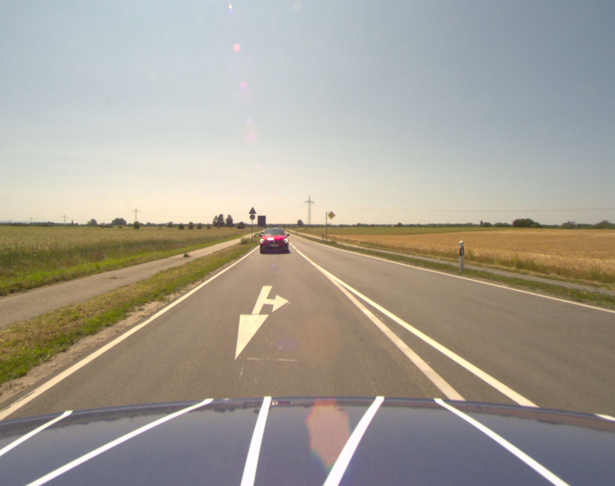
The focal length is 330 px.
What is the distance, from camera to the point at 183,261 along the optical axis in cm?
1824

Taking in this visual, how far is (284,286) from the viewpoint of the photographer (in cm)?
931

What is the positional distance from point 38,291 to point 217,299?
19.6 ft

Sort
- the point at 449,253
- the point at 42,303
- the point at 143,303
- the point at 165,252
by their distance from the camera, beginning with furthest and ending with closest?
1. the point at 449,253
2. the point at 165,252
3. the point at 42,303
4. the point at 143,303

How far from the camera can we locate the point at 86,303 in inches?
305

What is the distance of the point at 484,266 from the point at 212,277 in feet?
52.1

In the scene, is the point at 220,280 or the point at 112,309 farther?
the point at 220,280

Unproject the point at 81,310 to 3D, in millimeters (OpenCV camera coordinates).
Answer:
(-4874, 1460, 6637)

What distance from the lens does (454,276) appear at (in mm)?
11438

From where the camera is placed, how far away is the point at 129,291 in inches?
349

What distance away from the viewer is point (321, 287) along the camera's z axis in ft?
30.4

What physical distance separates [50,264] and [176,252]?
1130cm

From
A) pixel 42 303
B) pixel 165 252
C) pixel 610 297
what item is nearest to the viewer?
pixel 42 303

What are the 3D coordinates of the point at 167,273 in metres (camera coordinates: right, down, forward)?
(-5.57, 1.19, 12.55)

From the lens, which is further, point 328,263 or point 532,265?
point 532,265

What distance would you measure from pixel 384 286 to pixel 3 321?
8.85m

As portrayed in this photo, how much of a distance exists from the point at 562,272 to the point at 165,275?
17.4 meters

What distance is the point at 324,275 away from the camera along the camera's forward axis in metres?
11.6

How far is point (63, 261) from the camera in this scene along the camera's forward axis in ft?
42.5

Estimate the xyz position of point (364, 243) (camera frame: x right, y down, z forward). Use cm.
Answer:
(717, 6, 4511)

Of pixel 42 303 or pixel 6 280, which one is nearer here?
pixel 42 303

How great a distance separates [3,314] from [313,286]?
739 cm

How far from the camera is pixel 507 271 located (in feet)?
60.0
